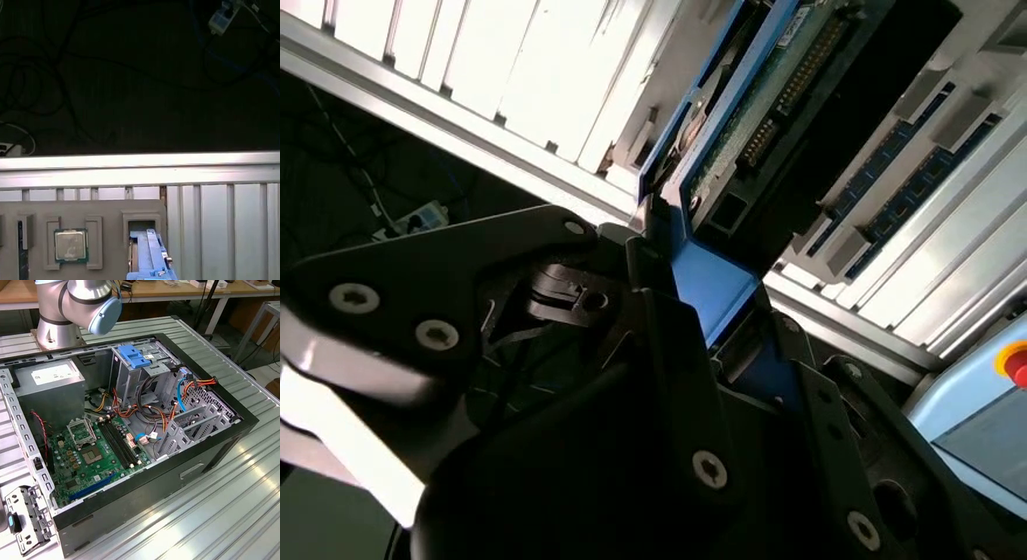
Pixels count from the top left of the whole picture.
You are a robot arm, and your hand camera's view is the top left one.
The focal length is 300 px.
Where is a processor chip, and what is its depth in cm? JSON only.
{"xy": [70, 246], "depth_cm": 32.8}
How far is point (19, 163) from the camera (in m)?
0.343
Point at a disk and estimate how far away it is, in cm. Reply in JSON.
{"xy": [151, 253], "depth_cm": 18.8}
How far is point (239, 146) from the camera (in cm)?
118.2
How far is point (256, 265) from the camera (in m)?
0.355
